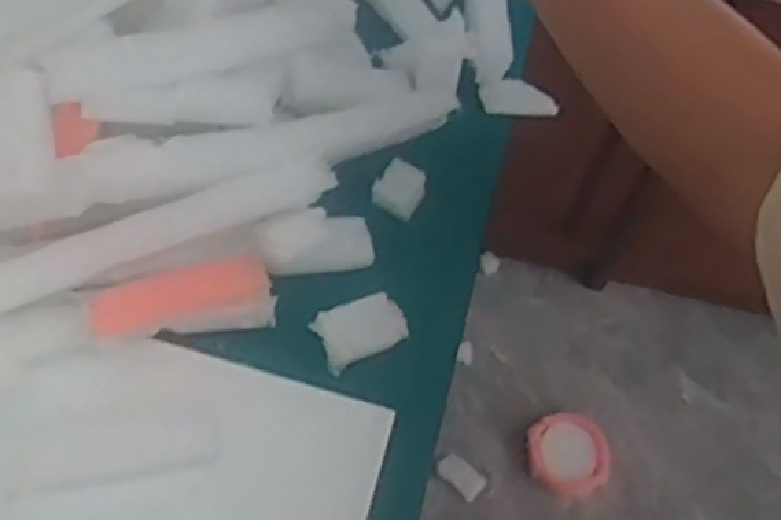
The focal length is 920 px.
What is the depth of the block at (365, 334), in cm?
48.3
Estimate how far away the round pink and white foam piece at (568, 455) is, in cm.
120.2
